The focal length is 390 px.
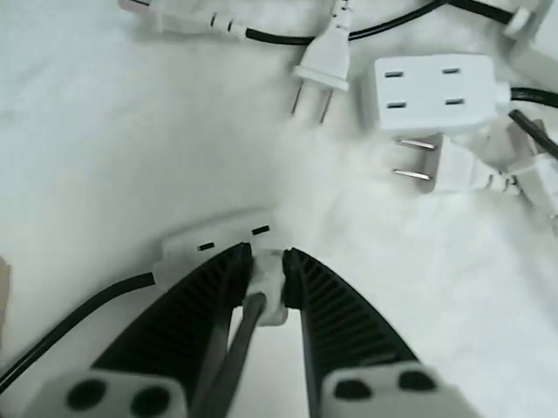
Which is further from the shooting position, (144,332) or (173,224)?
(173,224)

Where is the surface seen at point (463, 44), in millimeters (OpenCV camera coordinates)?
(80, -67, 168)

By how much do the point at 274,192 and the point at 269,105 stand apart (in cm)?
3.8

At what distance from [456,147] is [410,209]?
30 millimetres

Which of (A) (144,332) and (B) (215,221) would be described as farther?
(B) (215,221)

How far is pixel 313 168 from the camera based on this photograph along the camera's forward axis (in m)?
0.167

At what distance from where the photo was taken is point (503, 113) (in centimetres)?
16.4

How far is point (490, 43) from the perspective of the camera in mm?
168

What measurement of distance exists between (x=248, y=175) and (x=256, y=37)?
58 millimetres

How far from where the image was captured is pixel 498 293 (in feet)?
0.523

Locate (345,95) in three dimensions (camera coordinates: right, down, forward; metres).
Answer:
(0.030, -0.046, 0.168)

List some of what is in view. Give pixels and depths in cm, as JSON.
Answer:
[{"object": "four-slot outlet", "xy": [436, 88], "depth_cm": 14.8}, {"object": "white plug", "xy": [268, 283], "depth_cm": 12.3}, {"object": "socket block", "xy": [214, 244], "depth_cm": 16.5}]

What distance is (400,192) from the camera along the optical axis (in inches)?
6.47

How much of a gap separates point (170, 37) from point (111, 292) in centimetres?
11.2

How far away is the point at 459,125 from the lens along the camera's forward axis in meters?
0.151

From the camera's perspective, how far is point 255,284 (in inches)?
4.83

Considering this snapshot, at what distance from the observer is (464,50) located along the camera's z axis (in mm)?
168
